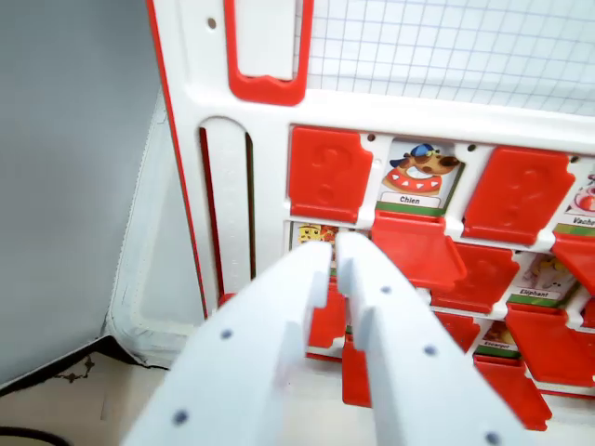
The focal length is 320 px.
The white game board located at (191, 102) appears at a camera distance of 0.103m.
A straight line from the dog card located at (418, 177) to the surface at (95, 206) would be 0.169m long.
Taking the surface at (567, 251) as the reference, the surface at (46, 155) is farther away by 0.029m.
